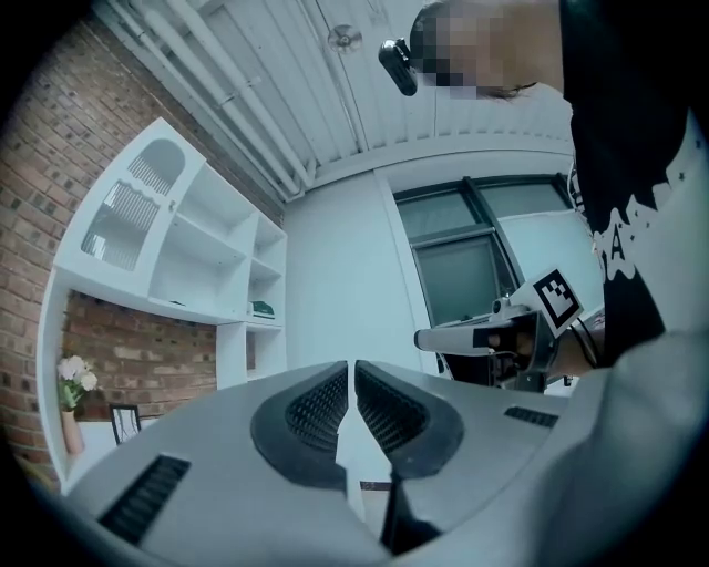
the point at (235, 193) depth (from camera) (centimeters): 70.9
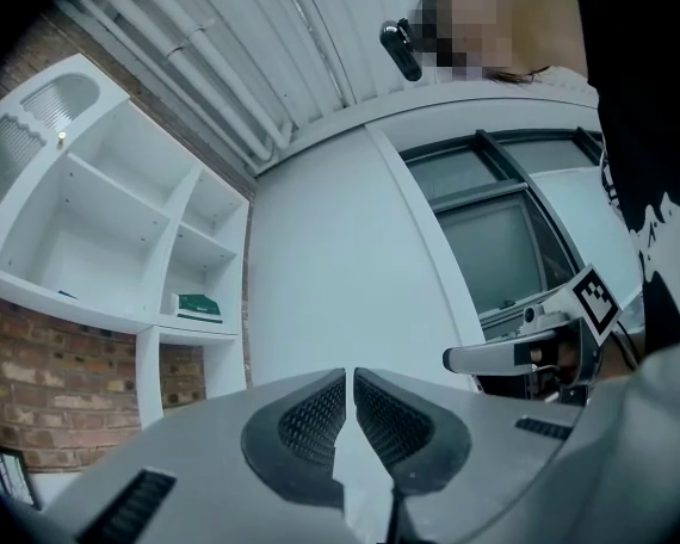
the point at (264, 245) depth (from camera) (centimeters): 116.4
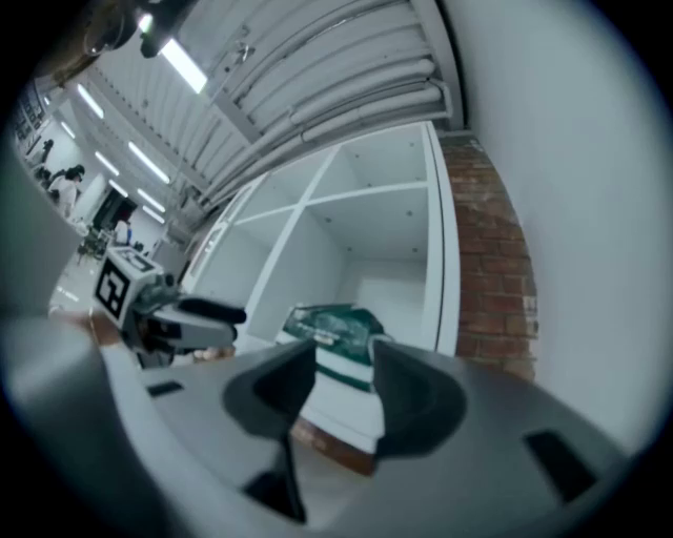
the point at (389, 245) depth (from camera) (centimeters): 38.7
